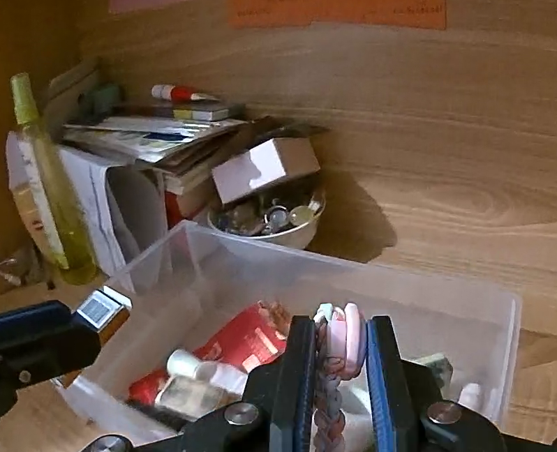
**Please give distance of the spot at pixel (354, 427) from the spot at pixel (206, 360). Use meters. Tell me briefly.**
Looks like 0.113 meters.

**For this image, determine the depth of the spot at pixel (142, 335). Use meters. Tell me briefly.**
0.309 meters.

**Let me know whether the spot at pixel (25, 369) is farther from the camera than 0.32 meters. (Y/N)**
N.

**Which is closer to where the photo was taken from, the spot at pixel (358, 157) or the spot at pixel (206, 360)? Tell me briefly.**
Closer: the spot at pixel (206, 360)

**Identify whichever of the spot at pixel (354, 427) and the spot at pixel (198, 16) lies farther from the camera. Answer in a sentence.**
That would be the spot at pixel (198, 16).

